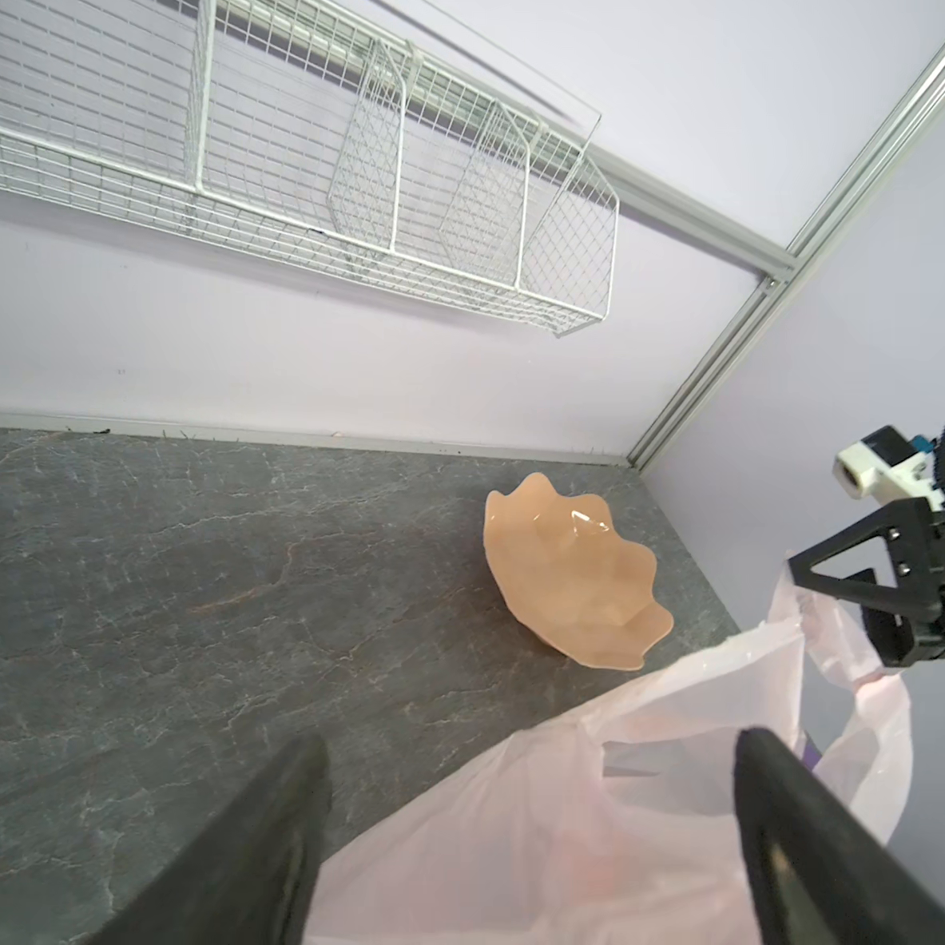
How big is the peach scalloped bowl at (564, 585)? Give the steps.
Actual span ≈ 24.1 cm
Edges: (496, 491), (647, 652)
Span in the image = √((647 − 496)² + (652 − 491)²) = 221 px
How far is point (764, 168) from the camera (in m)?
0.685
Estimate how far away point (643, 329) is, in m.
0.799
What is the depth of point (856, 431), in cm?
74.4
